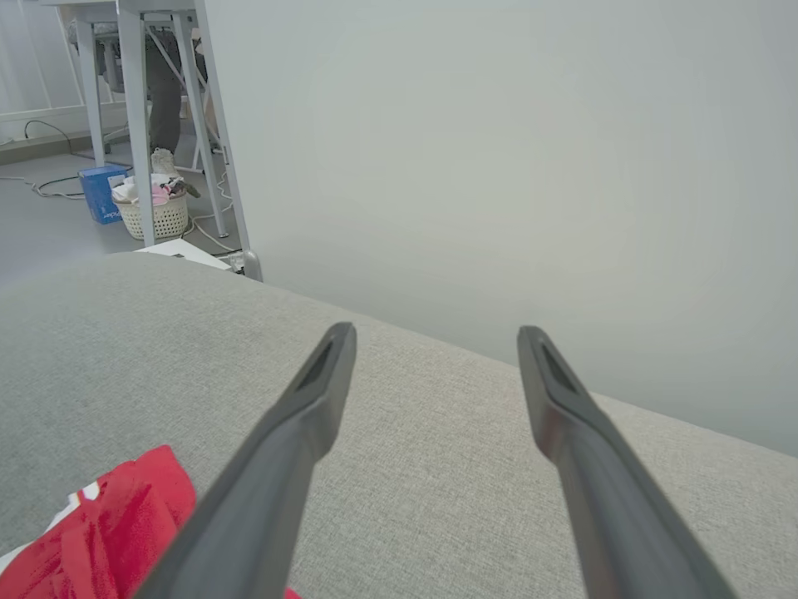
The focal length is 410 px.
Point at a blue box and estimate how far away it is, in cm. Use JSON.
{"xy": [103, 177], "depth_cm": 161.3}
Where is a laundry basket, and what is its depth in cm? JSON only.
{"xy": [169, 213], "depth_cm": 148.2}
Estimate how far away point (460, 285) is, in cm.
62.8
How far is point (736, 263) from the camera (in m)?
0.43
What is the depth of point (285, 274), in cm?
86.2
